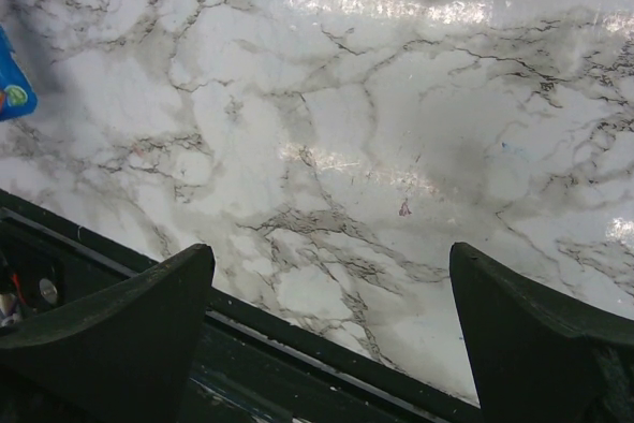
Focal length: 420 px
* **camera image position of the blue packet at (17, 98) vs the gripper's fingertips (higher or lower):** higher
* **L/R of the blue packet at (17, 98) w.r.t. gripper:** left
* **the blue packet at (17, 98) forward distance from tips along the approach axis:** 18.2 cm
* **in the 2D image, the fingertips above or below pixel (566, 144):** below
